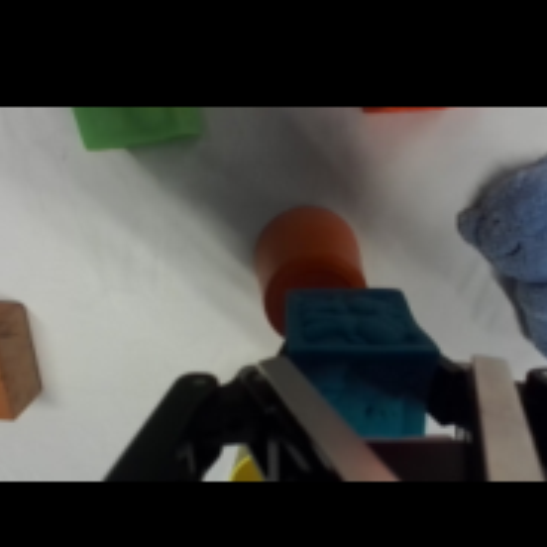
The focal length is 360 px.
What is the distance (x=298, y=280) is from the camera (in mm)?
186

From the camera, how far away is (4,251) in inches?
10.65

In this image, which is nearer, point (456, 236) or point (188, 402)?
point (188, 402)

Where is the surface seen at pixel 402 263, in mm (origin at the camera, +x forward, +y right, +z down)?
(269, 97, -8)

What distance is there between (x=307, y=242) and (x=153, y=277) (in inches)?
5.37

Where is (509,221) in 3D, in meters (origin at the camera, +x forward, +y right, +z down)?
(0.218, 0.143, -0.031)

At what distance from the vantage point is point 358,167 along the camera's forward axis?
248 mm

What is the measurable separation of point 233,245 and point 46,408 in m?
0.230

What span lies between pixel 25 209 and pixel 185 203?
0.114 meters

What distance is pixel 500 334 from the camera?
0.286 m

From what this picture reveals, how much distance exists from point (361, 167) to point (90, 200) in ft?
0.620

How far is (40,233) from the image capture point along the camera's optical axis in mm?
266

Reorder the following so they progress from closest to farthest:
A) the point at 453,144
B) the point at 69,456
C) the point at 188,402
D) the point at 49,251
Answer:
the point at 188,402 < the point at 453,144 < the point at 49,251 < the point at 69,456

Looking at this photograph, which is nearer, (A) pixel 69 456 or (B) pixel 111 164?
(B) pixel 111 164

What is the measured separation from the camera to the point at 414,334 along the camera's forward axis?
5.08 inches

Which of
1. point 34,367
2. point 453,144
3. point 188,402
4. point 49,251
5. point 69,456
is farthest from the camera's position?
point 69,456

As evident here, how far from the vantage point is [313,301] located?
0.504ft

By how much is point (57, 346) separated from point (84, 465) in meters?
0.132

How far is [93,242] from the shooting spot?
10.53 inches

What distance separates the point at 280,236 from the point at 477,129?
147 mm

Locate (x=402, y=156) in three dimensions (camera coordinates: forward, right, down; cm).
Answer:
(24.5, 8.6, -7.8)

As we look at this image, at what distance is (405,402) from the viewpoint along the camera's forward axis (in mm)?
126

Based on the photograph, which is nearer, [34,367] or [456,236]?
[456,236]
